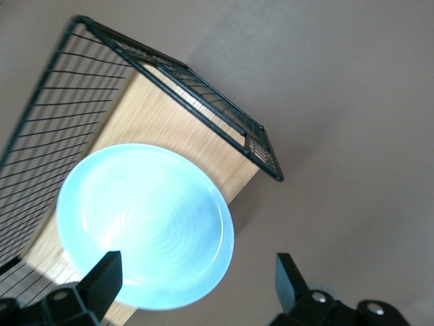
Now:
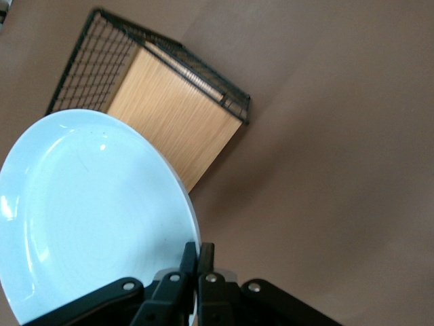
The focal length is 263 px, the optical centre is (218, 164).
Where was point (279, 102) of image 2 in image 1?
[296, 135]
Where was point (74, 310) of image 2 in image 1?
on the gripper
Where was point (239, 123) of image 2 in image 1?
[257, 167]
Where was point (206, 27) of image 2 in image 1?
[216, 48]
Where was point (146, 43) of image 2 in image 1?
[145, 65]
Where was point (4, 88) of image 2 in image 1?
out of view
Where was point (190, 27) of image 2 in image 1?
[198, 47]
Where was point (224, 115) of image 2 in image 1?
[239, 156]
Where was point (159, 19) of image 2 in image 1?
[163, 37]
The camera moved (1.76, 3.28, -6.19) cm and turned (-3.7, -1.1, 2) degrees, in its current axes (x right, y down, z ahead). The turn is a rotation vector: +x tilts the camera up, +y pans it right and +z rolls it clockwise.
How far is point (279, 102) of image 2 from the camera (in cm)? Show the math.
In image 1: (296, 135)
Lens distortion: small
Without the rotation = (296, 135) rotated by (3.7, 1.1, -2) degrees = (301, 115)
Shift in x = 301 − 279 = 22 px
Pixels from centre = 301 − 218 = 83 px
Depth = (focal length × move right − pixels from centre × move ahead) ÷ shift = (263 × 1.76 − 83 × (-6.19)) ÷ 22 = (462.88 − (-513.77)) ÷ 22 = 976.65 ÷ 22 = 44.4 cm
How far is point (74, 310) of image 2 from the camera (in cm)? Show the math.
In image 1: it moves with the camera, so can't triangulate
Depth by eye ≈ 9.4 cm
